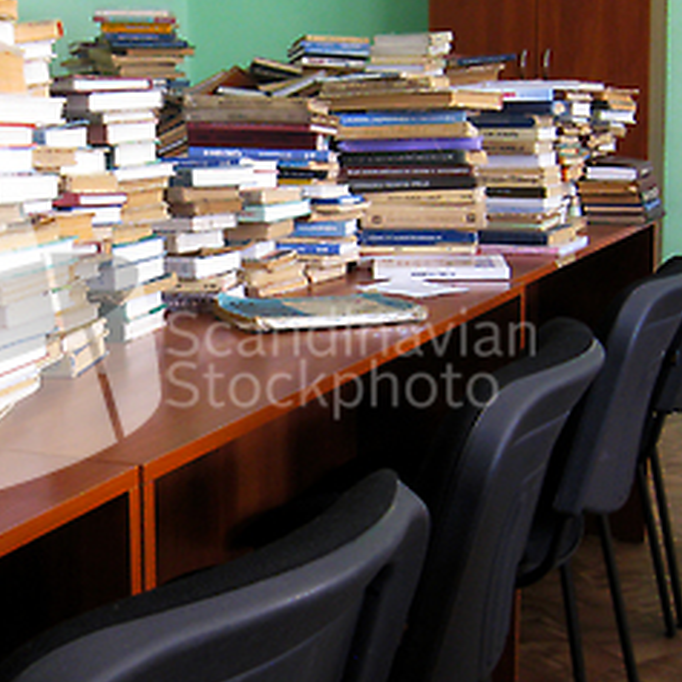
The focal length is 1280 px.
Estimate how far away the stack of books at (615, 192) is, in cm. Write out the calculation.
Endpoints: (578, 191), (660, 191)
Real size: about 25.4 cm
Size in pixels = 660 - 578 = 82 px
Distance from the camera = focal length * real size / size in pixels = 1280 * 25.4 / 82 = 396.5 cm
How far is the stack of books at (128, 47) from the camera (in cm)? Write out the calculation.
Endpoints: (62, 64), (183, 80)
Real size: about 26.9 cm
Size in pixels = sqrt((183 - 62)^2 + (80 - 64)^2) = 122 px
Distance from the camera = focal length * real size / size in pixels = 1280 * 26.9 / 122 = 282.2 cm
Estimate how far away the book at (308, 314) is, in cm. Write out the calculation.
Endpoints: (215, 312), (427, 312)
Real size: about 34.6 cm
Size in pixels = 427 - 215 = 212 px
Distance from the camera = focal length * real size / size in pixels = 1280 * 34.6 / 212 = 208.9 cm
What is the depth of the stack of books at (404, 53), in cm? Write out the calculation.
Endpoints: (371, 45), (447, 58)
Real size: about 18.7 cm
Size in pixels = sqrt((447 - 371)^2 + (58 - 45)^2) = 77 px
Distance from the camera = focal length * real size / size in pixels = 1280 * 18.7 / 77 = 310.9 cm
